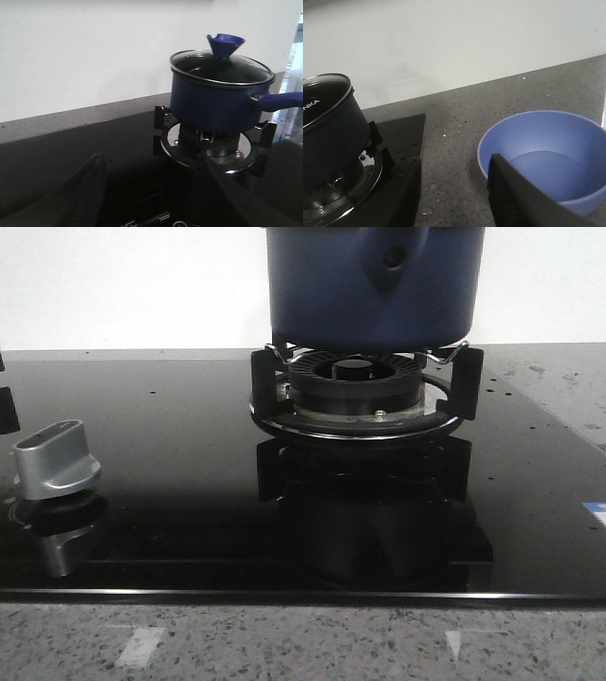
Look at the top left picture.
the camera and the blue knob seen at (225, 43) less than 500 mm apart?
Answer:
Yes
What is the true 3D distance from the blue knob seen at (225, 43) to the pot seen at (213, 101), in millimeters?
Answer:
95 mm
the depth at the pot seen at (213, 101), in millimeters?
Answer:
343 mm
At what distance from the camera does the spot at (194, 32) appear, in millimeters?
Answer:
641 mm
